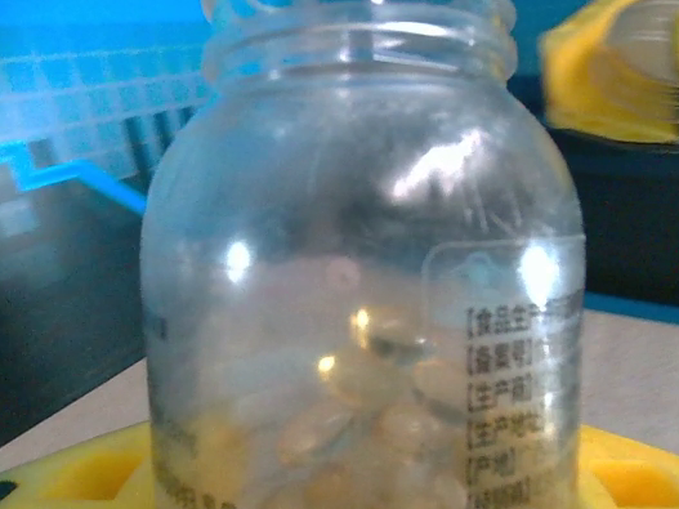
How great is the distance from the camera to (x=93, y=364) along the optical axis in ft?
1.990

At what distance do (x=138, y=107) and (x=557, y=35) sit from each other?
1.869 ft

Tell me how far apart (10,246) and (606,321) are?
684 millimetres

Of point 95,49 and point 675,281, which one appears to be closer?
point 95,49

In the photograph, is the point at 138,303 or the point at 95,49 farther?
the point at 138,303

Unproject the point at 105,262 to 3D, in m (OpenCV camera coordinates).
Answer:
(-0.278, 0.009, 0.606)

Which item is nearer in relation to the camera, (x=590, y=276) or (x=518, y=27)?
(x=518, y=27)

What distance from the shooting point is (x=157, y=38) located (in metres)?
0.624

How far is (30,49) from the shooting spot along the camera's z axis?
0.512 metres

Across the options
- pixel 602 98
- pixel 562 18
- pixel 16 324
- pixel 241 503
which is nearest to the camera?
pixel 241 503

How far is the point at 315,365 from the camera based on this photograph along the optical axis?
0.156 feet

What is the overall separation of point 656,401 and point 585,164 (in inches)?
12.20

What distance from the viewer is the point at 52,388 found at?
57.0 centimetres

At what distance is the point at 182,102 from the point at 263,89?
0.668 metres

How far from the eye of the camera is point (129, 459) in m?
0.072

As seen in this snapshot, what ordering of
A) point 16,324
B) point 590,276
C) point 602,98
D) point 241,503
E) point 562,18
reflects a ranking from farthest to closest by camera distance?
point 590,276, point 562,18, point 16,324, point 602,98, point 241,503

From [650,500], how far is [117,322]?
64.4 centimetres

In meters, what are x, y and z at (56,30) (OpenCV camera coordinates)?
(-0.295, -0.233, 0.528)

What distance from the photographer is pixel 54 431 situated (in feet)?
1.793

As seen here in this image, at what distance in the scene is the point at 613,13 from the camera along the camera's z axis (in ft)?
0.433

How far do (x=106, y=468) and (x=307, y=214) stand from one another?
5.1 cm

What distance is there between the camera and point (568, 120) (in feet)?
0.509

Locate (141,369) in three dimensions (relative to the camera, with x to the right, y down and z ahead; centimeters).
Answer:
(-24.8, 14.4, 63.7)
